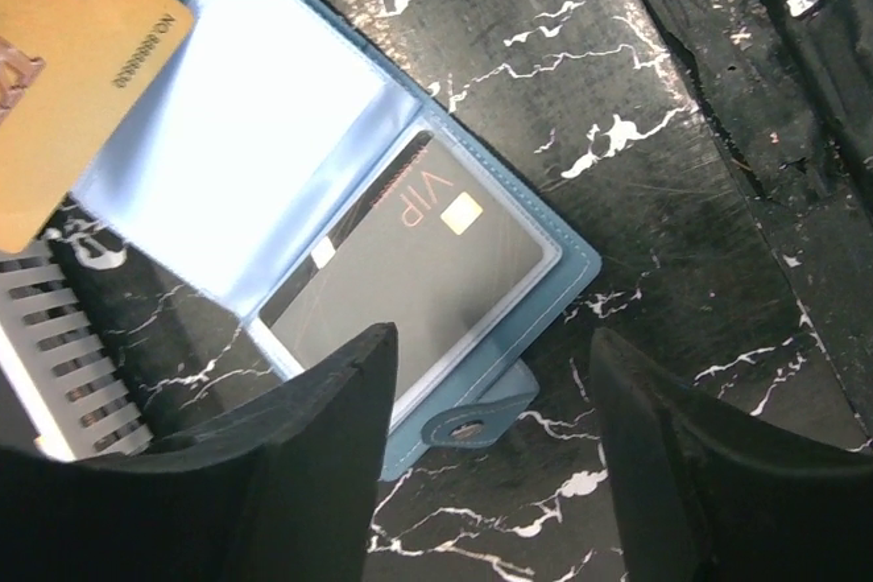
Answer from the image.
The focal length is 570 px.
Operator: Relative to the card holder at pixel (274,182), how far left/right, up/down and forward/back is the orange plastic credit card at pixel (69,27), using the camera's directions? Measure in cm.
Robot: 4.1 centimeters left; 3.6 centimeters up; 3.3 centimeters back
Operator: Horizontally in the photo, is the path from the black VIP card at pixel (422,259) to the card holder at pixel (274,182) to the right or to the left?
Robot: left
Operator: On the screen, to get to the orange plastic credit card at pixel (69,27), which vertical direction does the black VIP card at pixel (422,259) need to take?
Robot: up
